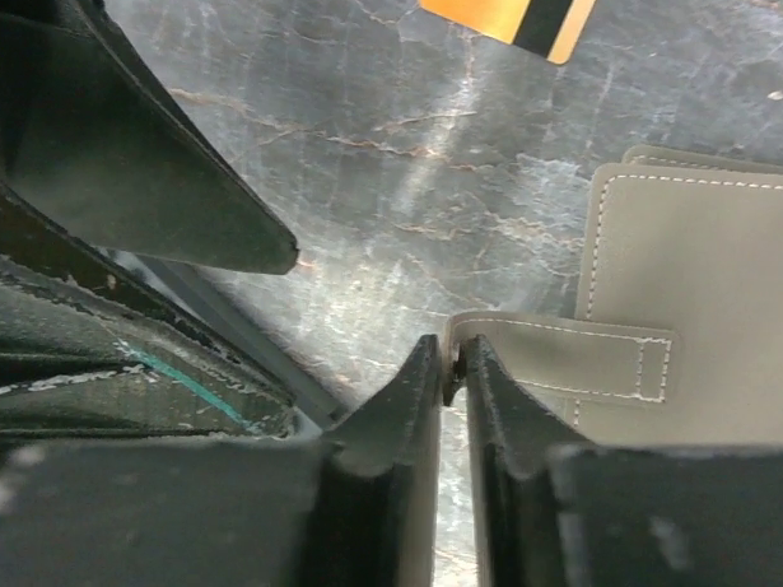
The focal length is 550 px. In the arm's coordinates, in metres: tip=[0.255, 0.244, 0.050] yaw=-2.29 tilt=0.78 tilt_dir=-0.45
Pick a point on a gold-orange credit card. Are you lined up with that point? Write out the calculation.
Gold-orange credit card: pixel (527, 10)
Spot straight below the gripper: (487, 314)
Offset right in the image ≈ 0.013 m
Offset up in the image ≈ 0.099 m
Image right, in the arm's axes = (cos(yaw), sin(yaw)) = (cos(-2.29), sin(-2.29)) = (-0.659, -0.752)
Image up, in the arm's axes = (-sin(yaw), cos(yaw)) = (0.752, -0.659)
Move = offset right * image right + offset up * image up = 0.013 * (-0.659, -0.752) + 0.099 * (0.752, -0.659) = (0.066, -0.075) m
Target = tip + move = (0.255, 0.244) + (0.066, -0.075) = (0.321, 0.169) m
Length of the move = sqrt(0.066^2 + (-0.075)^2) = 0.100 m
Lined up (within 0.02 m)? 0.100 >= 0.02, so no
